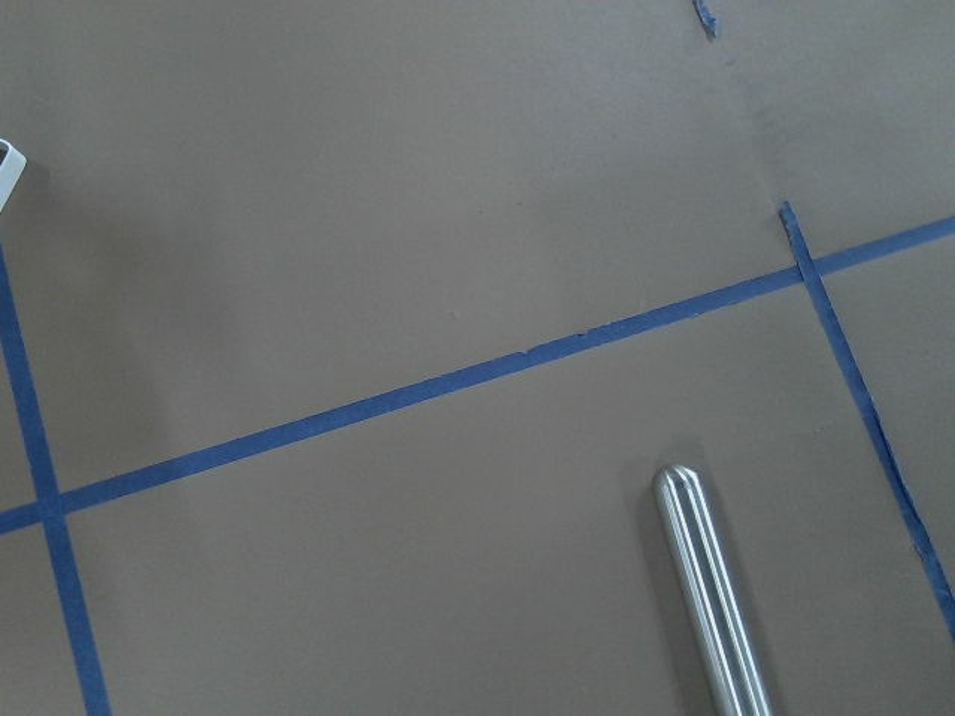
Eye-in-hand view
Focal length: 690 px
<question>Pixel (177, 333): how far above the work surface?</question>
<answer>0.00 m</answer>
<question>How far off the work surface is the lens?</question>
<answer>0.35 m</answer>
